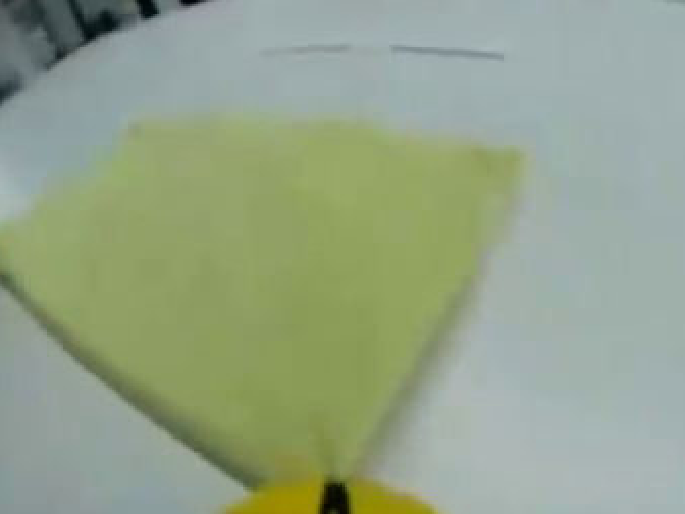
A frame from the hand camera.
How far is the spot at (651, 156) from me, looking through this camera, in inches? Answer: Around 8.9 in
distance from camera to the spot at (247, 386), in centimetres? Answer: Around 15.6 cm
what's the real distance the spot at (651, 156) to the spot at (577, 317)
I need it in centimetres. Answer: Around 15.6 cm
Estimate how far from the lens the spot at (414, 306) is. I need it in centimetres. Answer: Around 17.0 cm
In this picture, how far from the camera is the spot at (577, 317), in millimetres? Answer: Around 160 mm
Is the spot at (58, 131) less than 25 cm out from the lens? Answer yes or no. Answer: No
